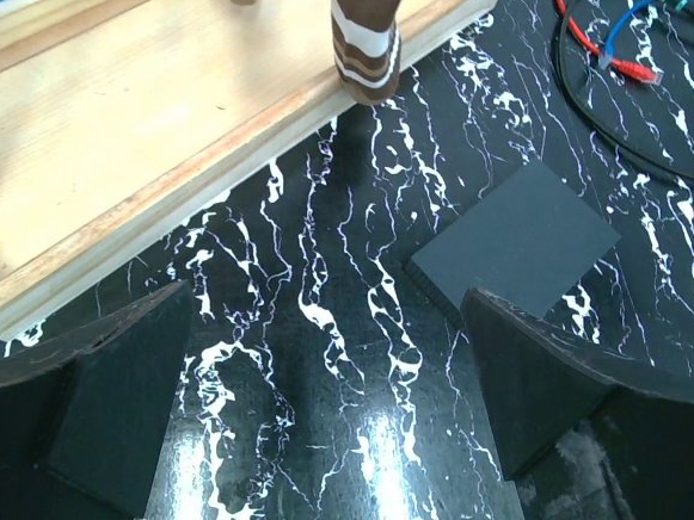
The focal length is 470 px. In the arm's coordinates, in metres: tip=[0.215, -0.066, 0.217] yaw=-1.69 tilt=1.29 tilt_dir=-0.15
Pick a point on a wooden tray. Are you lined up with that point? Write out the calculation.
Wooden tray: pixel (122, 96)
Where the gripper would land if lowered vertically: (304, 381)
Offset right in the image ≈ -0.174 m
Offset up in the image ≈ 0.240 m
Image right, in the arm's axes = (cos(yaw), sin(yaw)) = (cos(-1.69), sin(-1.69)) = (-0.119, -0.993)
Image up, in the arm's axes = (-sin(yaw), cos(yaw)) = (0.993, -0.119)
Move = offset right × image right + offset up × image up = -0.174 × (-0.119, -0.993) + 0.240 × (0.993, -0.119) = (0.259, 0.144) m
Goal = tip + move = (0.215, -0.066) + (0.259, 0.144) = (0.474, 0.078) m
Length of the move = √(0.259² + 0.144²) = 0.296 m
Lined up (within 0.02 m)? 0.296 ≥ 0.02, so no
